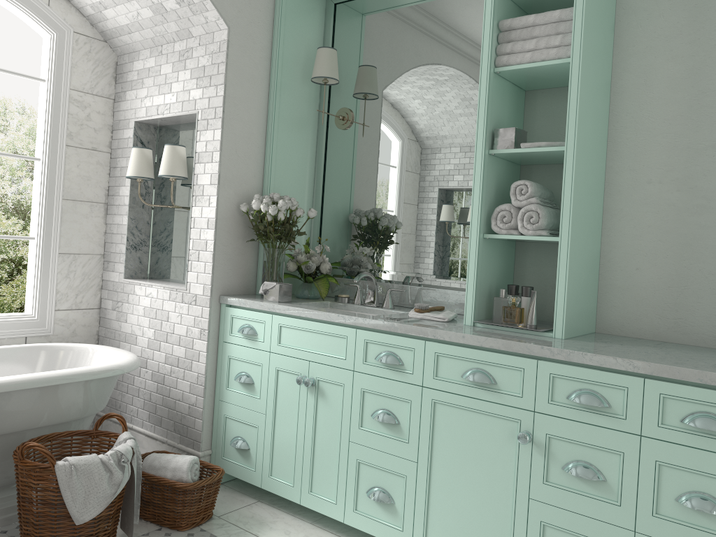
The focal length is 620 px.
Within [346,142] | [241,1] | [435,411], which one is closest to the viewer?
[435,411]

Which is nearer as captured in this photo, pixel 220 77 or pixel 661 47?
pixel 661 47

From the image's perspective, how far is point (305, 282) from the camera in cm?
392

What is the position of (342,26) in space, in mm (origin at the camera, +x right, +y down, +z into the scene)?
(-107, -1464, 4196)

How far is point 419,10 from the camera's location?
150 inches

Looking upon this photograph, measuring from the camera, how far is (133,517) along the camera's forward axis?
2.87 meters

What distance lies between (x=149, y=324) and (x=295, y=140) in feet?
5.06

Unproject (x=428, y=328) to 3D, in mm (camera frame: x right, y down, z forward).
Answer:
(321, 393, 2834)

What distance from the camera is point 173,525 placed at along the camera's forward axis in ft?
10.3

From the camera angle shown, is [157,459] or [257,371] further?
[257,371]

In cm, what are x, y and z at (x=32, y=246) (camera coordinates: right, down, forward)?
(-215, 3, 410)

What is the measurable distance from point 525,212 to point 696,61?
104 cm

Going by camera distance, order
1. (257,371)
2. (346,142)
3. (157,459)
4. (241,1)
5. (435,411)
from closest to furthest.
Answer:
1. (435,411)
2. (157,459)
3. (257,371)
4. (241,1)
5. (346,142)

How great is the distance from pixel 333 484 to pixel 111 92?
10.2 ft

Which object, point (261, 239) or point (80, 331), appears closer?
point (261, 239)

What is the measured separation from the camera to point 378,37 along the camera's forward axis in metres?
4.00

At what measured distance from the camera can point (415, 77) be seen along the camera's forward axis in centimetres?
381

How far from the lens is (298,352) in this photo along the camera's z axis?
3331mm

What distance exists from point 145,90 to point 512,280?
8.94 feet

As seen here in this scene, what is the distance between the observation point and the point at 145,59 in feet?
13.9

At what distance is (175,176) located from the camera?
151 inches

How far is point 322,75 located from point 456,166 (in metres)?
1.04

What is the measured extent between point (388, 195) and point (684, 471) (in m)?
2.25
